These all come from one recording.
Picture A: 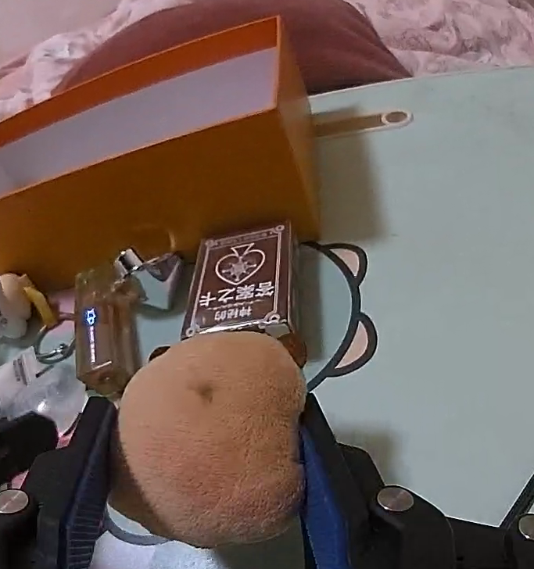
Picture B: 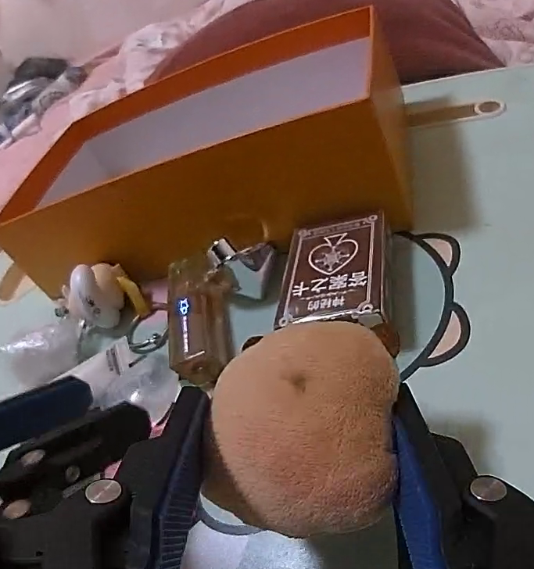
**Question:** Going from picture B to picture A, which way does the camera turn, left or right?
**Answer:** right

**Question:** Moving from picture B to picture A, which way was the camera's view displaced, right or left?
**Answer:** right

